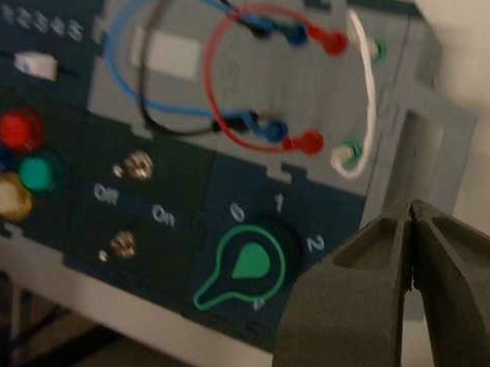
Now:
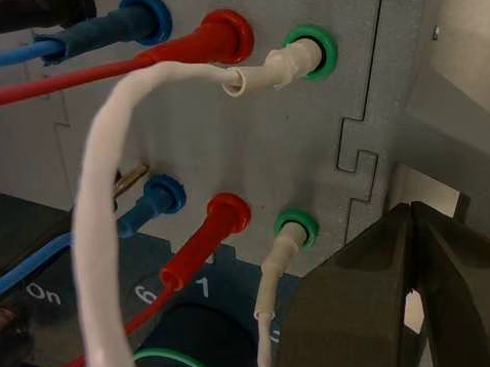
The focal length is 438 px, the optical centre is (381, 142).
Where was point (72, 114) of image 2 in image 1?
[239, 84]
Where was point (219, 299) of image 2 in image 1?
[288, 212]
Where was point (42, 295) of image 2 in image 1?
[163, 217]
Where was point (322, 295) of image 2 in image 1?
on the gripper
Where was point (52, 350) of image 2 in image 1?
[147, 273]
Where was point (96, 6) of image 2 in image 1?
[275, 27]
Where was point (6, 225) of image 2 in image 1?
[165, 161]
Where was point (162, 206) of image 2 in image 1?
[277, 129]
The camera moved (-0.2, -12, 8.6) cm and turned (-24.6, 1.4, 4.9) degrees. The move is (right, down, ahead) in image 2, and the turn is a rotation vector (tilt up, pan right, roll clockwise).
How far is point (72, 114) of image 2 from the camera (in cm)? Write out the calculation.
Match in image 1: (239, 84)
Lens distortion: small
With the camera's turn undone = (239, 84) rotated by (24.6, -1.4, -4.9) degrees = (188, -118)
Parallax in y = -118 - 114 = -232 px
Pixels from centre = -118 - 142 = -260 px
Depth = (focal length × move down - pixels from centre × move ahead) / parallax = (438 × (-12) - (-260) × 8.6) / (-232) = (-5256 - (-2236)) / (-232) = -3020 / (-232) = 13.0 cm
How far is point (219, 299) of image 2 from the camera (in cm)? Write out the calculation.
Match in image 1: (288, 212)
Lens distortion: small
With the camera's turn undone = (288, 212) rotated by (24.6, -1.4, -4.9) degrees = (273, 29)
Parallax in y = 29 - 299 = -270 px
Pixels from centre = 29 - 142 = -113 px
Depth = (focal length × move down - pixels from centre × move ahead) / parallax = (438 × (-12) - (-113) × 8.6) / (-270) = (-5256 - (-971.8)) / (-270) = -4284.2 / (-270) = 15.9 cm
